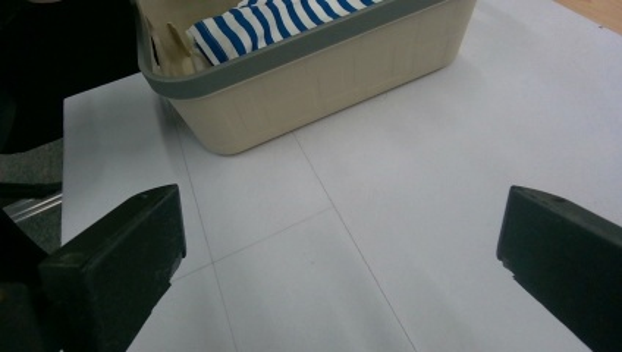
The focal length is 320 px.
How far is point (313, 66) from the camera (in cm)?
21.7
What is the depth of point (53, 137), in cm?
110.3
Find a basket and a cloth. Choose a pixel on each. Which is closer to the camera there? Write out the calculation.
Basket: at (323, 66), depth: about 22.1 cm
Cloth: at (257, 25), depth: about 29.8 cm
Comparison: 22.1 < 29.8
Answer: basket
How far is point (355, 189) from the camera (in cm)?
23.1
